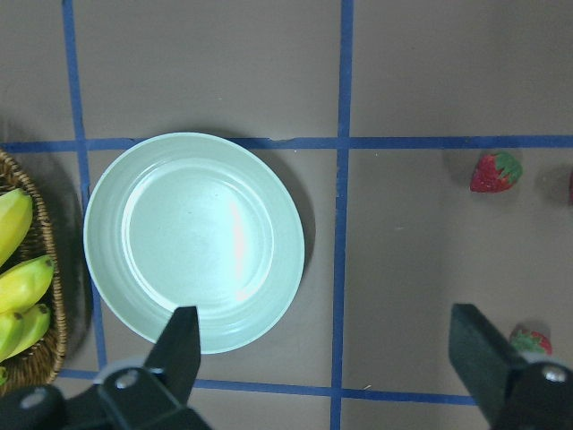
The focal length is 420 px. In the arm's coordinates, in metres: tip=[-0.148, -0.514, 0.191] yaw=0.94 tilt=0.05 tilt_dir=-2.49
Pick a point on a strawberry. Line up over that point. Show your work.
Strawberry: pixel (498, 170)
Going straight down, the gripper lands at: (323, 211)
Offset right in the picture ≈ 0.131 m
Offset up in the picture ≈ 0.038 m
Picture right, in the arm's axes = (cos(yaw), sin(yaw)) = (cos(0.94), sin(0.94)) = (0.590, 0.808)
Picture up, in the arm's axes = (-sin(yaw), cos(yaw)) = (-0.808, 0.590)
Move = offset right × picture right + offset up × picture up = 0.131 × (0.590, 0.808) + 0.038 × (-0.808, 0.590) = (0.047, 0.128) m
Goal = tip + move = (-0.148, -0.514) + (0.047, 0.128) = (-0.101, -0.386) m
Length of the move = √(0.047² + 0.128²) = 0.136 m
Already lined up (within 0.02 m)? 0.136 ≥ 0.02, so no
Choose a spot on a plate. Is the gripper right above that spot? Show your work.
Plate: pixel (192, 224)
Going straight down, the gripper lands at: (323, 211)
Offset right in the picture ≈ -0.116 m
Offset up in the picture ≈ -0.011 m
Picture right, in the arm's axes = (cos(yaw), sin(yaw)) = (cos(0.94), sin(0.94)) = (0.590, 0.808)
Picture up, in the arm's axes = (-sin(yaw), cos(yaw)) = (-0.808, 0.590)
Move = offset right × picture right + offset up × picture up = -0.116 × (0.590, 0.808) + (-0.011) × (-0.808, 0.590) = (-0.060, -0.100) m
Goal = tip + move = (-0.148, -0.514) + (-0.060, -0.100) = (-0.208, -0.614) m
Length of the move = √((-0.060)² + (-0.100)²) = 0.117 m
Lined up (within 0.02 m)? 0.117 ≥ 0.02, so no
